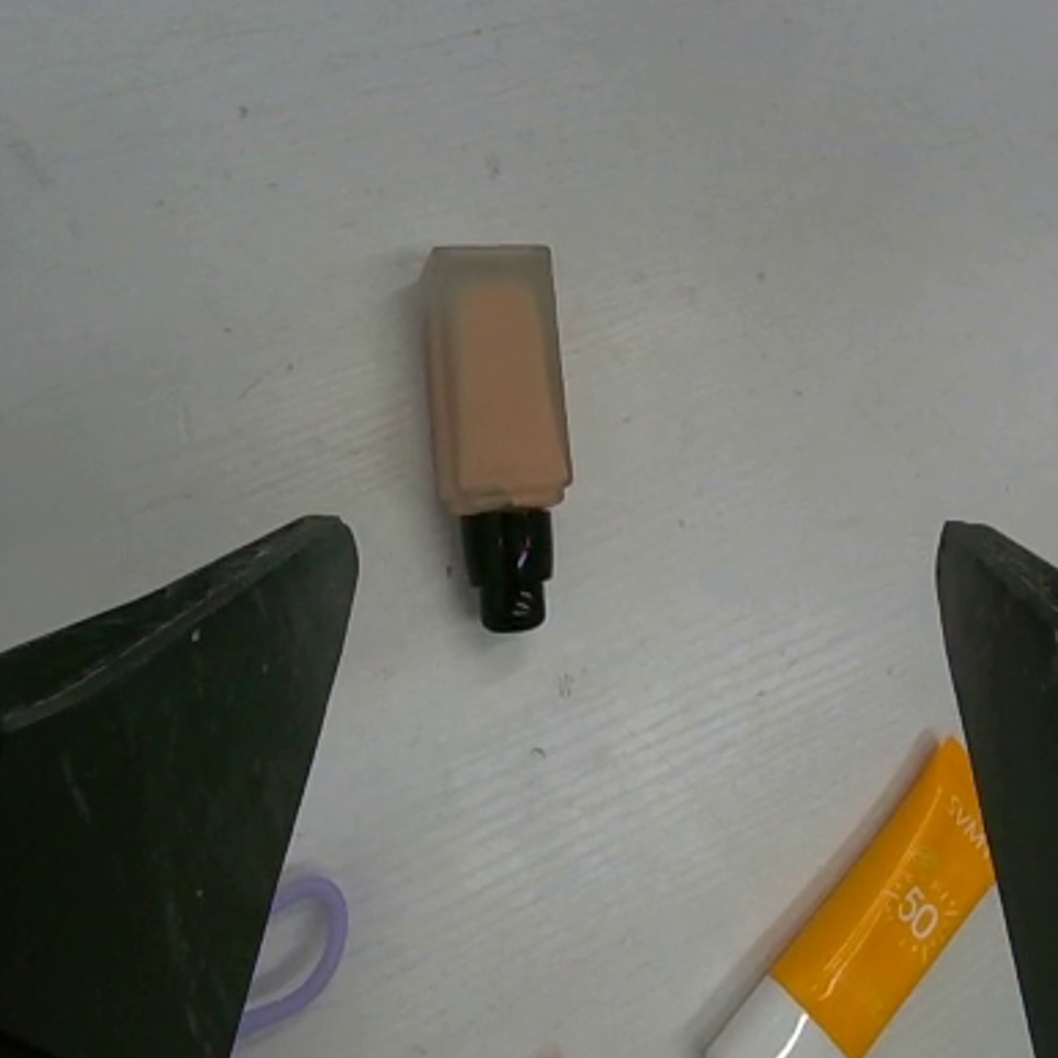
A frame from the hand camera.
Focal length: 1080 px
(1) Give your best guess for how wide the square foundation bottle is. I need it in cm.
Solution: 3.4
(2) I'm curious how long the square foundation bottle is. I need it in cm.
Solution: 10.0
